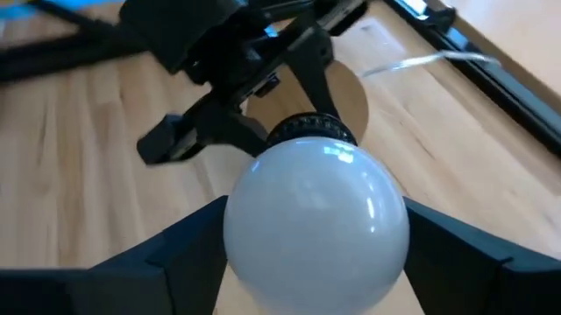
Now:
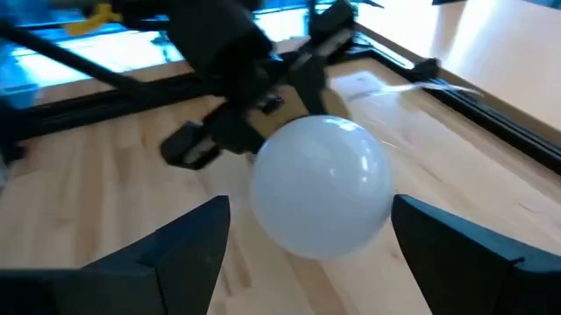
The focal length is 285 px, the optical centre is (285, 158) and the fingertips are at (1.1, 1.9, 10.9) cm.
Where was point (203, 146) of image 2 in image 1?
[188, 140]
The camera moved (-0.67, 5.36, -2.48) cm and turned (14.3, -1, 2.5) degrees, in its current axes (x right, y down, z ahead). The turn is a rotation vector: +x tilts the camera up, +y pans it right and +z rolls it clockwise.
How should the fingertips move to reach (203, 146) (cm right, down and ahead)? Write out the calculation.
Same point in image 1: (188, 140)
Lens distortion: small
Without the rotation = (188, 140) rotated by (-14.3, 1, -2.5) degrees = (193, 216)
Parallax in y = 216 - 146 = 70 px
Pixels from centre = 216 - 158 = 58 px
Depth = (focal length * move down - pixels from centre * move ahead) / parallax = (285 * 5.36 - 58 * (-2.48)) / 70 = (1527.6 - (-143.84)) / 70 = 1671.44 / 70 = 23.9 cm
Right of the camera = (x - centre x) * depth / focal length = (203 - 285) * 23.9 / 285 = -6.9 cm
Down from the camera = (y - centre y) * depth / focal length = (146 - 158) * 23.9 / 285 = -1.0 cm
Offset = (right, down, depth) - fingertips = (-6.9, -1.0, 23.9) - (1.1, 1.9, 10.9) = (-8.0, -2.9, 13.0) cm
Between the fingers? no
